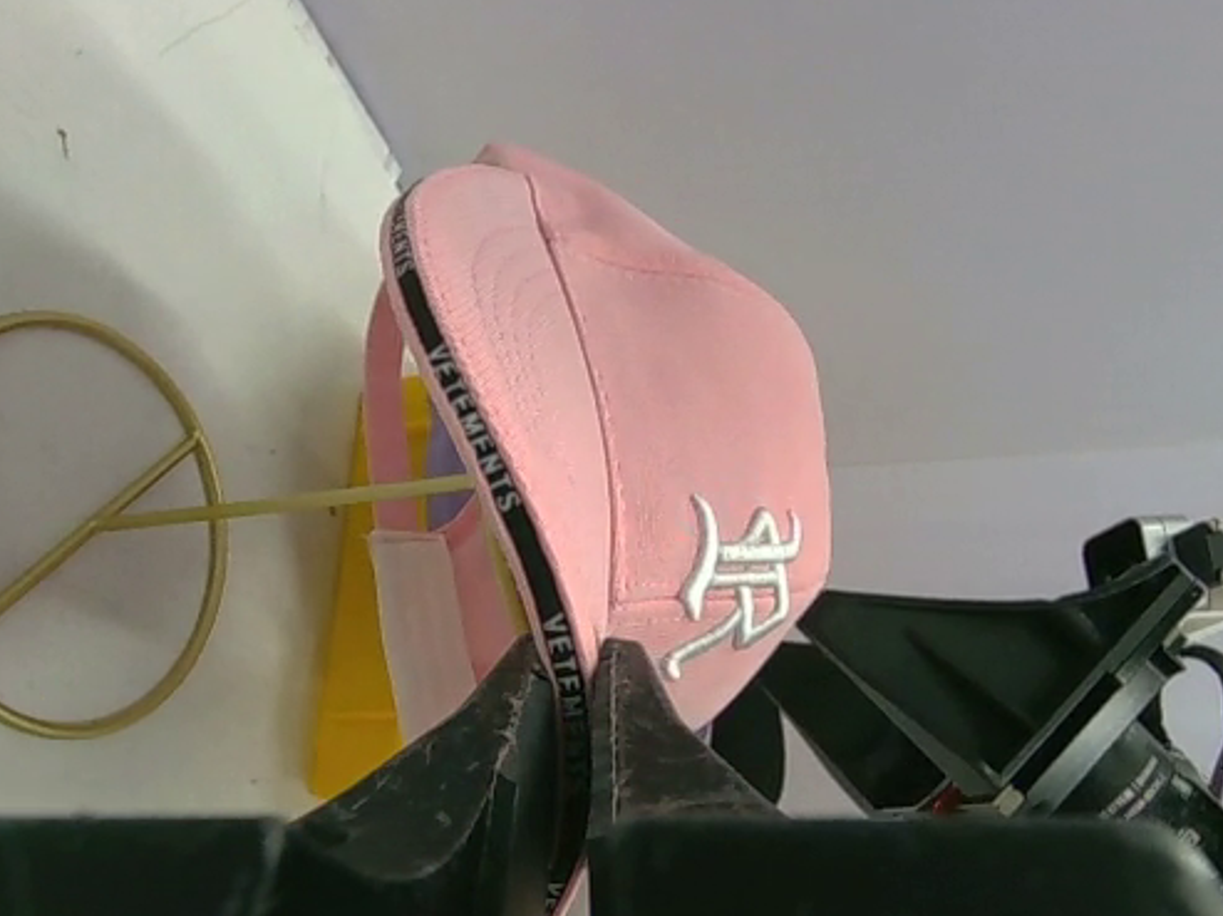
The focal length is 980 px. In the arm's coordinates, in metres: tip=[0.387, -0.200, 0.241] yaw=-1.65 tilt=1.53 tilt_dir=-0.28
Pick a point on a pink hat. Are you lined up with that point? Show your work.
Pink hat: pixel (621, 386)
Spot straight below the gripper: left of the picture
Gap right in the picture ≈ 0.007 m
Gap up in the picture ≈ 0.056 m
Picture right, in the arm's axes = (cos(yaw), sin(yaw)) = (cos(-1.65), sin(-1.65)) = (-0.079, -0.997)
Picture up, in the arm's axes = (-sin(yaw), cos(yaw)) = (0.997, -0.079)
Move = gap right × picture right + gap up × picture up = 0.007 × (-0.079, -0.997) + 0.056 × (0.997, -0.079) = (0.055, -0.011) m
Goal = tip + move = (0.387, -0.200) + (0.055, -0.011) = (0.442, -0.211) m
Length of the move = √(0.055² + (-0.011)²) = 0.056 m
Lined up (within 0.02 m)? 0.056 ≥ 0.02, so no
